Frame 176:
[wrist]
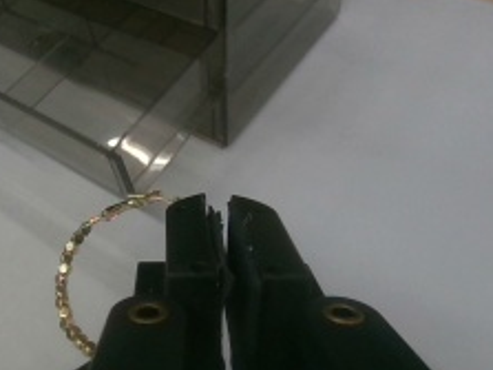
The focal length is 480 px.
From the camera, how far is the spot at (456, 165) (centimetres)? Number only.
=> 25.6
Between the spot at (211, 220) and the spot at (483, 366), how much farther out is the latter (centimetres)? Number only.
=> 9.3
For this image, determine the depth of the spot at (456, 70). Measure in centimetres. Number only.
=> 29.8
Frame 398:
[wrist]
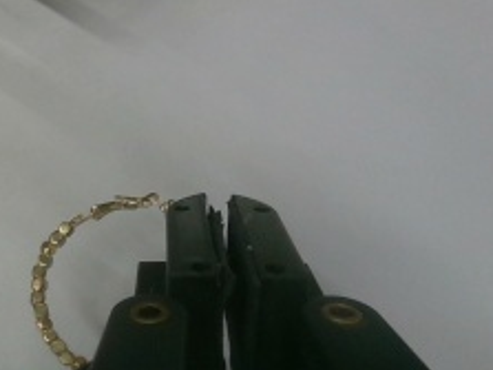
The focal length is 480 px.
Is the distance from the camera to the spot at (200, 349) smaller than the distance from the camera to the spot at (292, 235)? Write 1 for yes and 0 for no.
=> 1
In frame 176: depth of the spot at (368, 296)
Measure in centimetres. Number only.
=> 21.1
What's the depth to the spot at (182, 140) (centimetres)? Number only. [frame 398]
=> 16.6
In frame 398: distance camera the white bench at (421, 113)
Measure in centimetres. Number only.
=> 18.7
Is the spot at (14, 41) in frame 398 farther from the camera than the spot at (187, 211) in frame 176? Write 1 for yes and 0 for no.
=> 1
